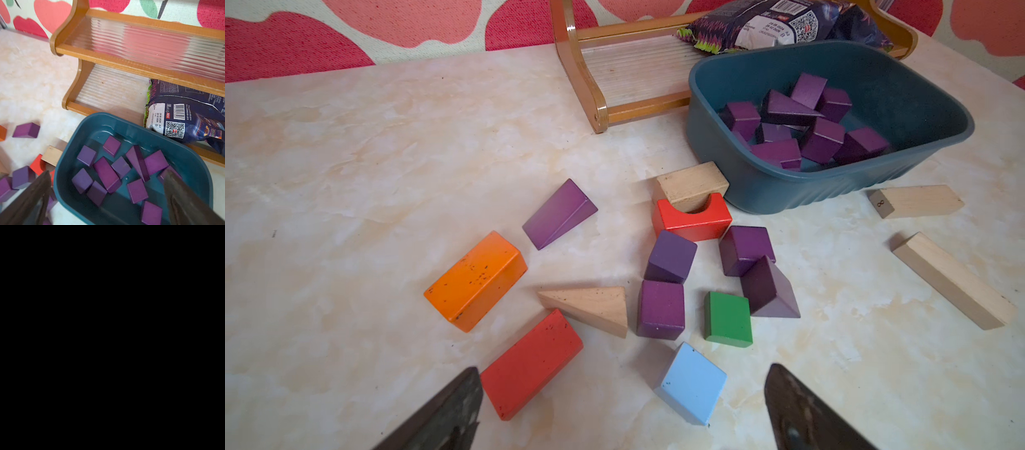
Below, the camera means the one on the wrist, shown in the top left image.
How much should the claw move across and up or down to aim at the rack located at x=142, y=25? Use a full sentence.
The alignment correction needed for the rack located at x=142, y=25 in the tool frame is 3 inches to the right and 4 inches up.

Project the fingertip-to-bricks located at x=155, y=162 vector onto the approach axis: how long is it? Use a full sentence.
The approach depth from the fingertips to the bricks located at x=155, y=162 is about 5 inches.

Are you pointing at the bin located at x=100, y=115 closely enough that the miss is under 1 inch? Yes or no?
No.

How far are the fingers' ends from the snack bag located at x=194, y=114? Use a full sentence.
The gap from the gripper tips to the snack bag located at x=194, y=114 is around 9 inches.

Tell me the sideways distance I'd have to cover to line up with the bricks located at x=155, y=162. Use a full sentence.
The side-to-side move that centers the gripper on the bricks located at x=155, y=162 is 4 inches to the right.

